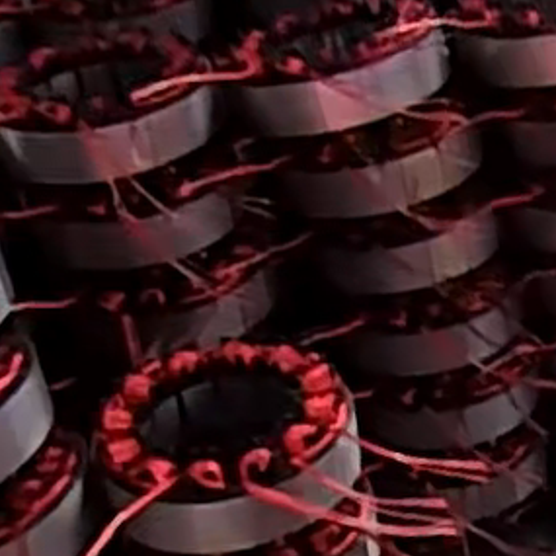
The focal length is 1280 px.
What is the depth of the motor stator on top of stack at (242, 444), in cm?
43.9
